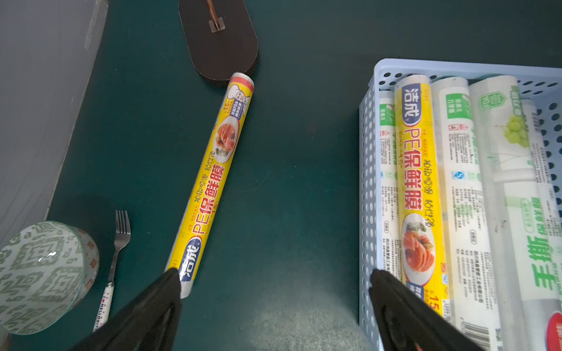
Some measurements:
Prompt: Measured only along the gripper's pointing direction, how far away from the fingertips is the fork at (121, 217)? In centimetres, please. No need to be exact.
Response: 18 centimetres more.

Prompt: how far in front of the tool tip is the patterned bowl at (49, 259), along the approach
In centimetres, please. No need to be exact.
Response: Roughly 10 centimetres ahead of the tips.

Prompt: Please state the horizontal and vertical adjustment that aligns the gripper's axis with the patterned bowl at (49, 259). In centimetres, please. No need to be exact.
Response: You'd move 27 centimetres to the left and 10 centimetres down.

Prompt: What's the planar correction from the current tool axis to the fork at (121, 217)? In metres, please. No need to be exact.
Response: In the end effector's frame, pointing the fingers straight at the fork at (121, 217) calls for a shift of 0.24 metres to the left and 0.11 metres down.

